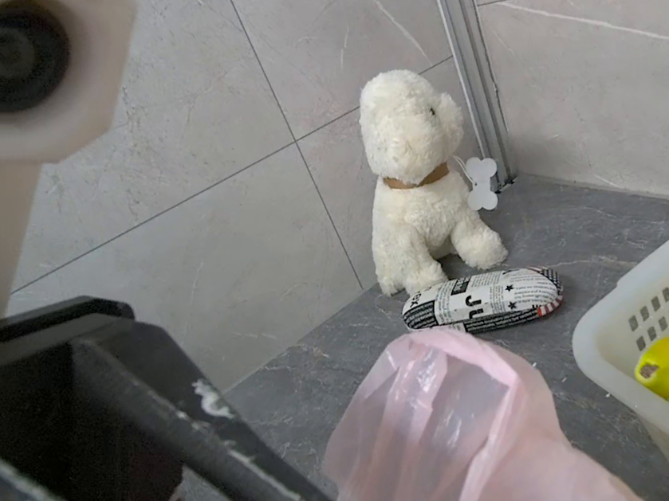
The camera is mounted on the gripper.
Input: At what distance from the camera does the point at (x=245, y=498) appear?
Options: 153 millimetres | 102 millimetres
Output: 102 millimetres
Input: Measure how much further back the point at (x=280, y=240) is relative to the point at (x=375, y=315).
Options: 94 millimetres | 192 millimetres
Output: 94 millimetres
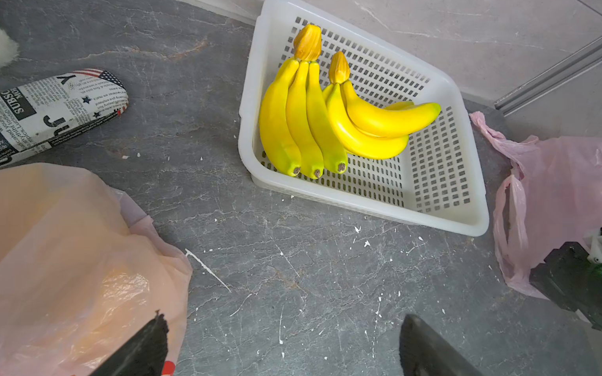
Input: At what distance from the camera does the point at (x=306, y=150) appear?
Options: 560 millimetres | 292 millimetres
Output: 292 millimetres
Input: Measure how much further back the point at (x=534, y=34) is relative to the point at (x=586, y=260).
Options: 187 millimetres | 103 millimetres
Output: 187 millimetres
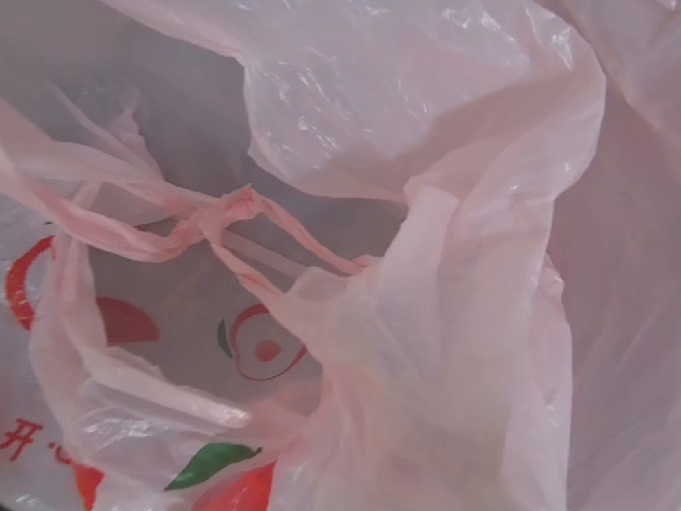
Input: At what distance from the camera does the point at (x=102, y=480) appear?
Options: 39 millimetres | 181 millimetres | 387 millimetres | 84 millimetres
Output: 181 millimetres
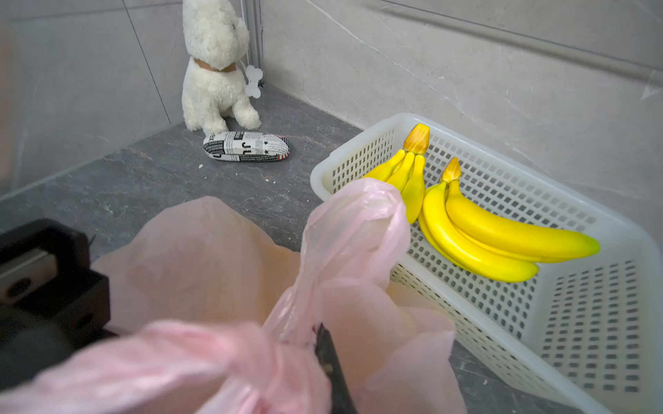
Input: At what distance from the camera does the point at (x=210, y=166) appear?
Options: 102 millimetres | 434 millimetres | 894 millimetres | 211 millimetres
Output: 434 millimetres
